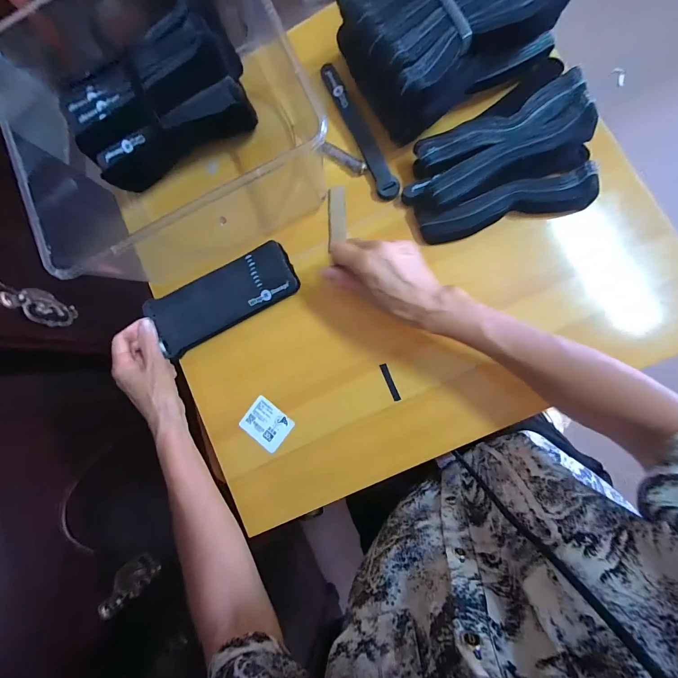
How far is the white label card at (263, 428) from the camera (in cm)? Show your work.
Edges: (248, 408), (285, 439)
True size ≈ 6.1 cm
Apparent size = √((285 - 248)² + (439 - 408)²) = 48 px
Focal length ≈ 330 px
Depth = focal length · true size / apparent size = 330 · 6.1 / 48 = 41.9 cm
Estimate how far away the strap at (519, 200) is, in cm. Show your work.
Edges: (419, 230), (599, 182)
True size ≈ 21.3 cm
Apparent size = √((599 - 419)² + (230 - 182)²) = 186 px
Depth = focal length · true size / apparent size = 330 · 21.3 / 186 = 37.8 cm
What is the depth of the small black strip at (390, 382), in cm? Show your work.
Edges: (382, 363), (398, 401)
True size ≈ 5.0 cm
Apparent size = √((398 - 382)² + (401 - 363)²) = 41 px
Depth = focal length · true size / apparent size = 330 · 5.0 / 41 = 40.2 cm
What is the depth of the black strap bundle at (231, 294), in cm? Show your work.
Edges: (157, 334), (292, 265)
True size ≈ 19.7 cm
Apparent size = √((292 - 157)² + (334 - 265)²) = 152 px
Depth = focal length · true size / apparent size = 330 · 19.7 / 152 = 42.8 cm
